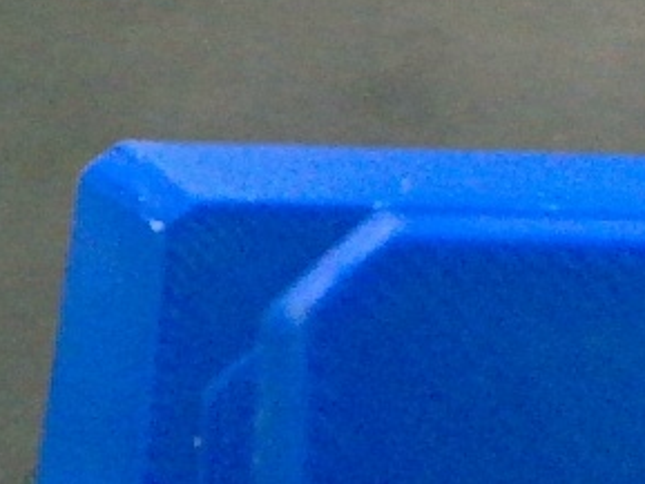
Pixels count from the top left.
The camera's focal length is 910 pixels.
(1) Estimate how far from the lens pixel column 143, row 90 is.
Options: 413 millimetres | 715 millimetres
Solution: 715 millimetres
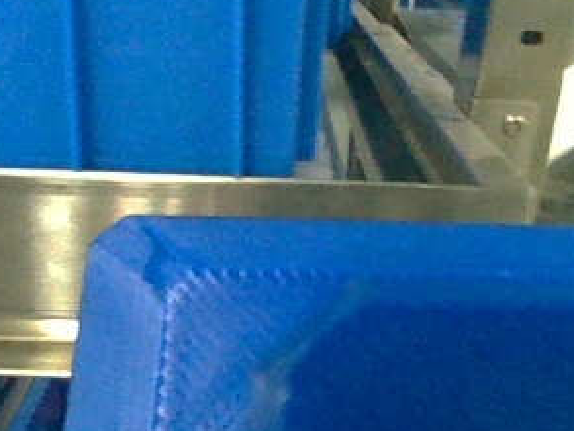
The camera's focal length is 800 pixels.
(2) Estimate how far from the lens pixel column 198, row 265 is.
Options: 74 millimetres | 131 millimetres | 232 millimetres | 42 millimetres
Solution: 74 millimetres
